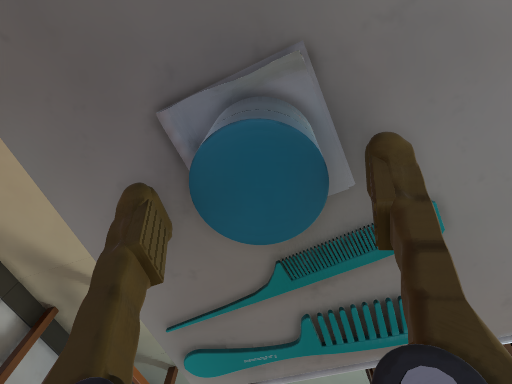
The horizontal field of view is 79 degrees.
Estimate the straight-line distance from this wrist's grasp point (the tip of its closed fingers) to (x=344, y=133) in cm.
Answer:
6.5

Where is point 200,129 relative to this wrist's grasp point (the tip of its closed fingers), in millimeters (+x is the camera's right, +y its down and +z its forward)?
(-32, -32, 34)

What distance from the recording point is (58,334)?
1.376 meters

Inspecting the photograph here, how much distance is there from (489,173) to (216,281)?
18.4cm

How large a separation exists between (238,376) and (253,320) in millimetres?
73

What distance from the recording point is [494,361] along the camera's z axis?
5.2 cm

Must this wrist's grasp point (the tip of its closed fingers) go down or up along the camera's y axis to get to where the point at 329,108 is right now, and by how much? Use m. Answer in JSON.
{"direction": "up", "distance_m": 0.042}

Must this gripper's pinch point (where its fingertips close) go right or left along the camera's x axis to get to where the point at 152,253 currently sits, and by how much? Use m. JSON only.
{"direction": "left", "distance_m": 0.039}

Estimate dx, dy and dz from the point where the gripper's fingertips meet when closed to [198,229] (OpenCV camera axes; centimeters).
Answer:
(-4.0, 2.6, 6.8)

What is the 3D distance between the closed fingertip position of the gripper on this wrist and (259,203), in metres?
0.007

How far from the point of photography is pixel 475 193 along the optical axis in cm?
18.2

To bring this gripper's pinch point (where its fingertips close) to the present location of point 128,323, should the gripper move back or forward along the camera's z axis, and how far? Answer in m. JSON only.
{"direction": "back", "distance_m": 0.046}

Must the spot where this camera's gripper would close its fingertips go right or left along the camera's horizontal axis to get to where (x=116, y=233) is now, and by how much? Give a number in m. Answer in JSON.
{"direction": "left", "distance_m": 0.053}

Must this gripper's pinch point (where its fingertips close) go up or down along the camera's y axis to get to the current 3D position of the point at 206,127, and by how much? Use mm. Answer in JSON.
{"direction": "up", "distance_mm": 33}

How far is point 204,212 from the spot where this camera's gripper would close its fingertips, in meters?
0.027

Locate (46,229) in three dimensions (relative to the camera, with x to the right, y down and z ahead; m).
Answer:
(-0.779, 0.139, 1.155)

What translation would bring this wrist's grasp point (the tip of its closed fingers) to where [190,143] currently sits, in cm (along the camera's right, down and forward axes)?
(-3.8, -2.5, 3.5)

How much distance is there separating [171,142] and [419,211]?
0.134 metres

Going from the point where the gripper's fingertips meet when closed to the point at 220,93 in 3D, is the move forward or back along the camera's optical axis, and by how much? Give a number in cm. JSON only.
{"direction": "forward", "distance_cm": 2.3}

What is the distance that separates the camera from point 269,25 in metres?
0.147
